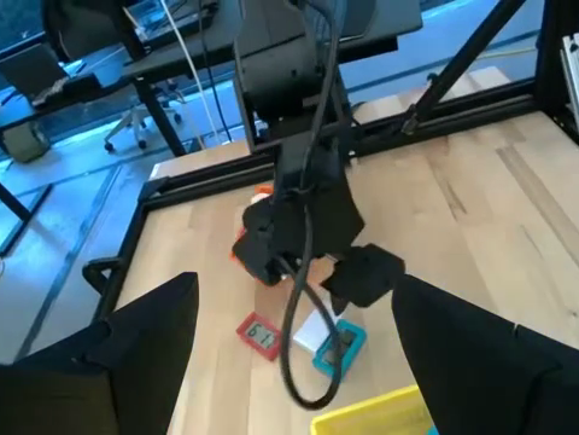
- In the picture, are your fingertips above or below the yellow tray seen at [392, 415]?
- Above.
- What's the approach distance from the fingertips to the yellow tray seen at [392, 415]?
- 17.2 centimetres.
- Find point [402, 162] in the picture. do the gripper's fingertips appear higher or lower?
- Lower.
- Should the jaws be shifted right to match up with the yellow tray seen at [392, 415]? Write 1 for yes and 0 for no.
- 1
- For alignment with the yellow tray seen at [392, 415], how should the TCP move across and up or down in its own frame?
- 11.0 centimetres right, then 22.7 centimetres down.
